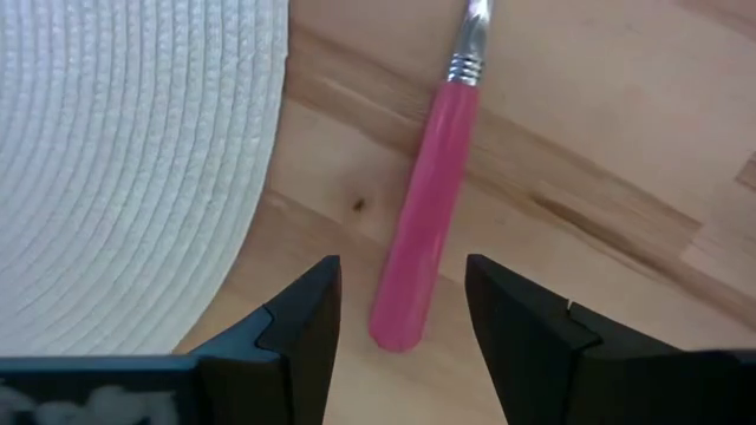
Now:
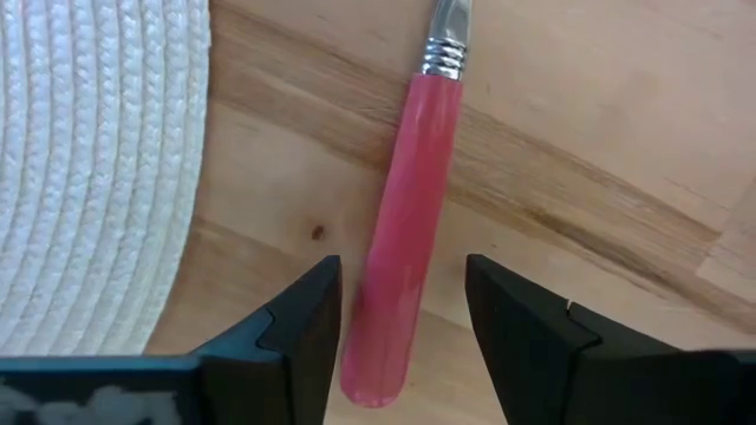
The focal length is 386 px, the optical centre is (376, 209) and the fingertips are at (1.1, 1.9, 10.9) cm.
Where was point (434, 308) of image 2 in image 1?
[452, 274]
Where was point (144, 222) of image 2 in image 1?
[227, 189]
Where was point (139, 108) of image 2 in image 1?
[231, 101]
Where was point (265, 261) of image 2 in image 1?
[316, 226]
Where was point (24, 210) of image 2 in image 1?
[141, 176]
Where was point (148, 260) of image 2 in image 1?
[227, 218]
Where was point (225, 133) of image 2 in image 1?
[293, 123]
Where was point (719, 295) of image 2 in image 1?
[702, 279]
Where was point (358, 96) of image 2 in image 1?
[397, 98]
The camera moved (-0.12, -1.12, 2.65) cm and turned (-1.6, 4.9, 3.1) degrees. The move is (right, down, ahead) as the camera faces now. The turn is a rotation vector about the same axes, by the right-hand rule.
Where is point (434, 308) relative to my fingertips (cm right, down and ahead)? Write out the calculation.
In image 1: (452, 274)
Lens distortion: small
Without the rotation = (452, 274) rotated by (1.6, -4.9, -3.1) degrees = (421, 259)
Disparity in y = 259 - 308 = -49 px
Pixels from centre = 259 - 209 = 50 px
Depth = (focal length * move down - pixels from centre * move ahead) / disparity = (386 * (-1.12) - 50 * 2.65) / (-49) = (-432.32 - 132.5) / (-49) = -564.82 / (-49) = 11.5 cm
Right of the camera = (x - centre x) * depth / focal length = (434 - 376) * 11.5 / 386 = 1.7 cm
Down from the camera = (y - centre y) * depth / focal length = (308 - 209) * 11.5 / 386 = 2.9 cm
From the fingertips = (right, down, depth) - fingertips = (1.7, 2.9, 11.5) - (1.1, 1.9, 10.9) = (0.6, 1.0, 0.6) cm
Between the fingers? maybe
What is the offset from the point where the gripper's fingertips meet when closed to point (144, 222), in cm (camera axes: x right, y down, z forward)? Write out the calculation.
In image 1: (227, 189)
Lens distortion: small
Without the rotation = (227, 189) rotated by (1.6, -4.9, -3.1) degrees = (186, 187)
Disparity in x = 186 - 144 = 42 px
Pixels from centre = 186 - 376 = -190 px
Depth = (focal length * move right - pixels from centre * move ahead) / disparity = (386 * (-0.12) - (-190) * 2.65) / 42 = (-46.32 - (-503.5)) / 42 = 457.18 / 42 = 10.9 cm
Right of the camera = (x - centre x) * depth / focal length = (144 - 376) * 10.9 / 386 = -6.6 cm
Down from the camera = (y - centre y) * depth / focal length = (222 - 209) * 10.9 / 386 = 0.4 cm
From the fingertips = (right, down, depth) - fingertips = (-6.6, 0.4, 10.9) - (1.1, 1.9, 10.9) = (-7.7, -1.5, 0.0) cm
Between the fingers? no
